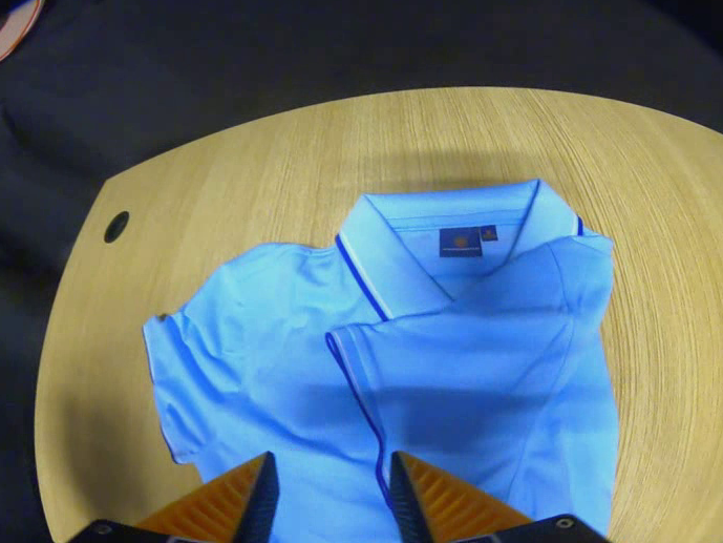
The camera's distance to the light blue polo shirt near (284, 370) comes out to 21.6 centimeters.
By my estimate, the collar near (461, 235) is 22.6 centimeters from the camera.
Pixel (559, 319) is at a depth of 16.8 centimeters.
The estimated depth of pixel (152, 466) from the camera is 20.3 centimeters.
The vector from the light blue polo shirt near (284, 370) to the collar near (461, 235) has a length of 16.1 centimeters.
